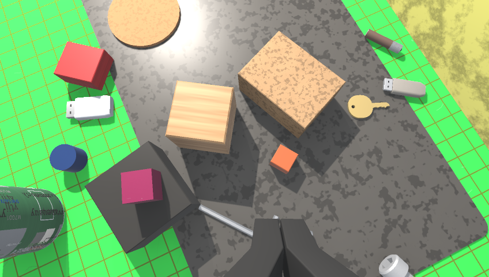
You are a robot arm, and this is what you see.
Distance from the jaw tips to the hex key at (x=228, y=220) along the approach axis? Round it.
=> Close to 0.16 meters.
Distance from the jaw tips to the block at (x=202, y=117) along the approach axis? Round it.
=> Close to 0.16 meters.
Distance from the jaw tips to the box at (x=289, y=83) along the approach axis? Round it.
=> Close to 0.19 meters.
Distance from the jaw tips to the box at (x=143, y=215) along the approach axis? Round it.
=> Close to 0.13 meters.
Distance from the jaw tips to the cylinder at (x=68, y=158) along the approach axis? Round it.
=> Close to 0.18 meters.
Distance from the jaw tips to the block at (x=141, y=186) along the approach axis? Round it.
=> Close to 0.12 meters.
